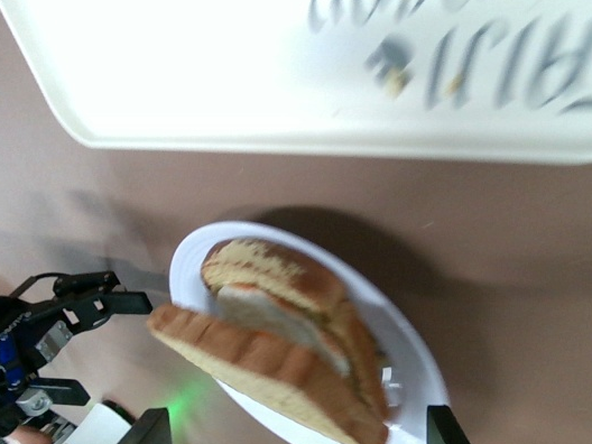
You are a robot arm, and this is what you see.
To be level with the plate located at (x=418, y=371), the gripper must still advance seventy-seven millimetres.
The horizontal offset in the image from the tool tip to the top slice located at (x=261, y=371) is twenty-five millimetres left.
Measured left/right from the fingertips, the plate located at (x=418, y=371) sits sixty-two millimetres right.
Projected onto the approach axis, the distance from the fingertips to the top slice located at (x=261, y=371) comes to seventy millimetres.
